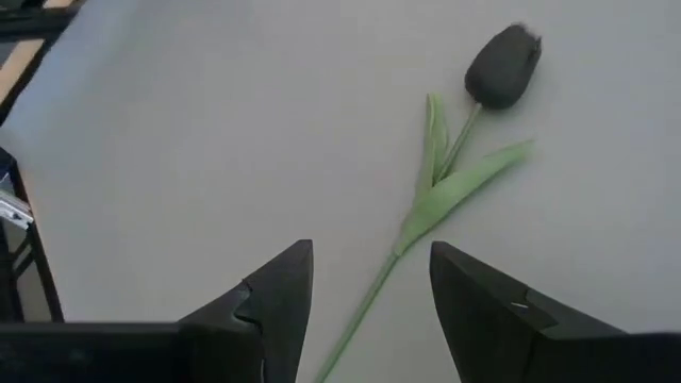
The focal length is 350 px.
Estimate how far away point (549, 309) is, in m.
0.063
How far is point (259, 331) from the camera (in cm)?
5.5
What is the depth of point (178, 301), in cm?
29.6
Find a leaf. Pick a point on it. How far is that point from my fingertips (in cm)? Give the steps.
Where the fingertips would meet: at (375, 252), depth ~ 10.9 cm
Leaf: at (454, 187), depth ~ 20.6 cm
Ahead = object depth - fingertip depth = 20.6 - 10.9 = 9.7 cm
Right of the fingertips ~ 5.7 cm
Down from the fingertips ~ -2.2 cm
Distance = sqrt(ahead**2 + right**2 + down**2) = sqrt(9.7**2 + 5.7**2 + (-2.2)**2) = 11.5 cm
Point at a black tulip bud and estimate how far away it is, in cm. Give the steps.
Pixel: (500, 72)
Edges: (482, 50), (526, 83)
Span in the image = sqrt((526 - 482)**2 + (83 - 50)**2) = 55 px
Physical span ~ 3.2 cm
Depth = focal length * physical span / span in the image = 350 * 3.2 / 55 = 20.4 cm
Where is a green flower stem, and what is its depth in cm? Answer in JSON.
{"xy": [367, 301], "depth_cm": 22.8}
